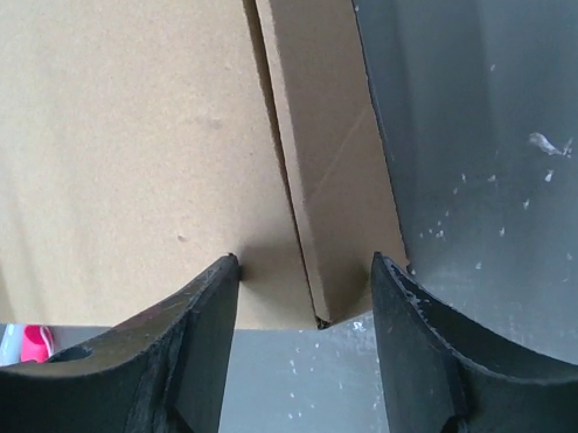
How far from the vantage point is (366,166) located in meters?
0.157

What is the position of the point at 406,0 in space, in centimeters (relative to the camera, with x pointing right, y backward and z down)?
(4.3, -16.3, -7.9)

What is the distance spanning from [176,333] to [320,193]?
0.061m

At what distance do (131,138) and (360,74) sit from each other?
0.283 ft

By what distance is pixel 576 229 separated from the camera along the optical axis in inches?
5.65

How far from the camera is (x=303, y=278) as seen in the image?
13.3 centimetres

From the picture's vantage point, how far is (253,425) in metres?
0.257

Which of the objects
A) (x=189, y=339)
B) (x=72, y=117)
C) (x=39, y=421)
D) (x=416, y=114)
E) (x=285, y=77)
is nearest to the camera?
(x=39, y=421)

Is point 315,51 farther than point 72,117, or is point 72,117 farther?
point 72,117

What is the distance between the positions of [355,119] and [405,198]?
0.042m

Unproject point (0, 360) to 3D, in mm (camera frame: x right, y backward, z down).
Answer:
(-253, -419, 126)

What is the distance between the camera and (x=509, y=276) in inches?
6.26

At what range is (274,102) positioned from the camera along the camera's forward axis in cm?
12.8

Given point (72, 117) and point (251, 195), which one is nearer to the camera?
point (251, 195)

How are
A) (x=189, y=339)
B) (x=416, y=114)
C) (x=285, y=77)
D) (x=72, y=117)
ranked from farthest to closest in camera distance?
(x=72, y=117), (x=416, y=114), (x=285, y=77), (x=189, y=339)

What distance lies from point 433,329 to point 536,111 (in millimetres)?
96

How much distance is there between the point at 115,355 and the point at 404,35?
146mm

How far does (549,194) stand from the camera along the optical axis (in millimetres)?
146

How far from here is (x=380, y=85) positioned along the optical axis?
175mm

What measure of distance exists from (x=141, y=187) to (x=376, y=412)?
0.140 metres

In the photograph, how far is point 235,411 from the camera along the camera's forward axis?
0.264 metres

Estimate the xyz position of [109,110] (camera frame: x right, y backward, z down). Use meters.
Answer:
(-0.068, -0.175, -0.040)

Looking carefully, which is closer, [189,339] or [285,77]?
[189,339]
